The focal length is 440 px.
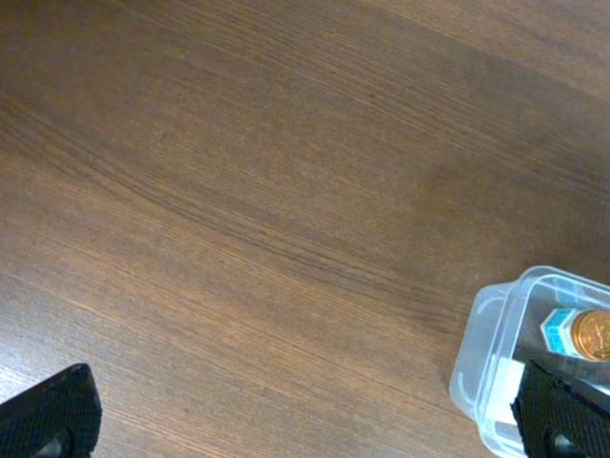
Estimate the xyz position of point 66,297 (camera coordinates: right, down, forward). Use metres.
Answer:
(-0.211, 0.060, 0.385)

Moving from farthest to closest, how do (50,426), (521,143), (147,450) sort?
(521,143)
(147,450)
(50,426)

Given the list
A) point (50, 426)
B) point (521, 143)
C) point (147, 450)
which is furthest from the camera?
point (521, 143)

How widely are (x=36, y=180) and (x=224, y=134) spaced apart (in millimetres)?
177

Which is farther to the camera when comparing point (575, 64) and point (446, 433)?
point (575, 64)

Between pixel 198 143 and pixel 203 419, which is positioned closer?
pixel 203 419

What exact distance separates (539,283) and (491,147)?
0.165 m

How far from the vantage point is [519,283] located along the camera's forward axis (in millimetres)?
300

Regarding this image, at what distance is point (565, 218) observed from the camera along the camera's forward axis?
1.334ft

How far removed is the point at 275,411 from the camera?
37.5 cm

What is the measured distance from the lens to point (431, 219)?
0.403 meters

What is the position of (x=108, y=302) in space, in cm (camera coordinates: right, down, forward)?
(-17.4, 6.5, 38.5)

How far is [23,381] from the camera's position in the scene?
37.4 centimetres

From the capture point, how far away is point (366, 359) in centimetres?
38.3

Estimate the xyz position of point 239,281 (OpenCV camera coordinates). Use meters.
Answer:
(-0.059, 0.047, 0.391)

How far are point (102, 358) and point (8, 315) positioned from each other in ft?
0.299

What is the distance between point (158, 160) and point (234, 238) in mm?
102

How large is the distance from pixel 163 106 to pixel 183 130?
3.1 centimetres

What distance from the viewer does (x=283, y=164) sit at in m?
0.408

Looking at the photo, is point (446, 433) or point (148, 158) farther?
point (148, 158)

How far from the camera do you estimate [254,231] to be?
39.8 cm

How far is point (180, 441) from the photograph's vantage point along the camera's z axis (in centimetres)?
37.0

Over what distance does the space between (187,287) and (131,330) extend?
6.1cm
